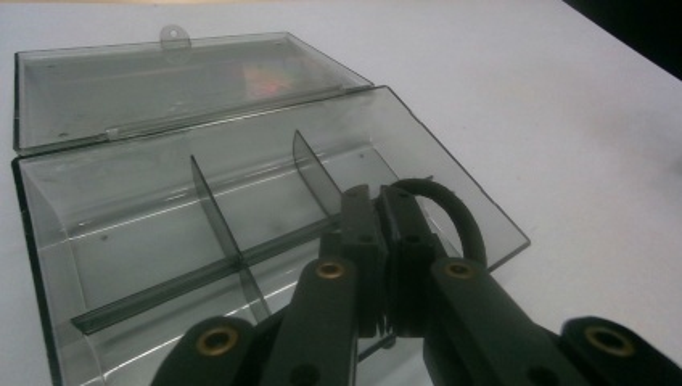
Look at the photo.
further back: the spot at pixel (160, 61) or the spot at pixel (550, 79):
the spot at pixel (550, 79)
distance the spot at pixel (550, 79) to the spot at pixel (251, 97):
33 cm
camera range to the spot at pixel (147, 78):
23 cm
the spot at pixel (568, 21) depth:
50 cm
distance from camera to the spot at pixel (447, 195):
11 cm
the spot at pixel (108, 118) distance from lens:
20 cm
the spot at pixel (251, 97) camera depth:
24 cm
